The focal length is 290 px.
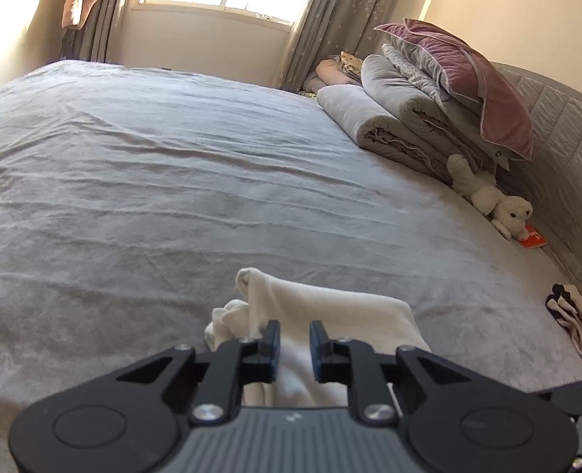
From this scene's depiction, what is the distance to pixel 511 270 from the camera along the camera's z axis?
1.661 feet

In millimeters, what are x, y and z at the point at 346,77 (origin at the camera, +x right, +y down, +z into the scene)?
(370, -1074, 1736)

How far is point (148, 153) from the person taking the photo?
40.3cm

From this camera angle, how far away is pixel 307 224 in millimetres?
371

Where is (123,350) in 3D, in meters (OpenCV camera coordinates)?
(-0.113, 0.074, 0.162)

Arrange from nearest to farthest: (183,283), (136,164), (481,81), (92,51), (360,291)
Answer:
(183,283), (360,291), (136,164), (481,81), (92,51)

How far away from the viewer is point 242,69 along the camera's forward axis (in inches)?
85.12

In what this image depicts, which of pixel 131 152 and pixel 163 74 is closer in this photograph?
pixel 131 152

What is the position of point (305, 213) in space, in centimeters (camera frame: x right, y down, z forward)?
(1.9, -3.2, 39.7)

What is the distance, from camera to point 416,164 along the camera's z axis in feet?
2.881

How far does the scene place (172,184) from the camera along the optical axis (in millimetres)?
354

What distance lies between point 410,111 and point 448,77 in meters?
0.170

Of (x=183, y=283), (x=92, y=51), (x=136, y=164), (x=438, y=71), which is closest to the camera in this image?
(x=183, y=283)

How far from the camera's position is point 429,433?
47 millimetres

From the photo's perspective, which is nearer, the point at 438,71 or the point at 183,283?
the point at 183,283

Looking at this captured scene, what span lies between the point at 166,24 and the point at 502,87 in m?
2.407

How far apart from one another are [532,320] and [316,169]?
1.628 ft

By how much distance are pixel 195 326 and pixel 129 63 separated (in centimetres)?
260.9

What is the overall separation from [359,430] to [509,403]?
41mm

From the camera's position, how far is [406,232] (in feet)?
1.500

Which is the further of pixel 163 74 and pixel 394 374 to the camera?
pixel 163 74

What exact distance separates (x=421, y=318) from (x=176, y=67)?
2549 millimetres

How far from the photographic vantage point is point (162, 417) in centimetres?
5.2
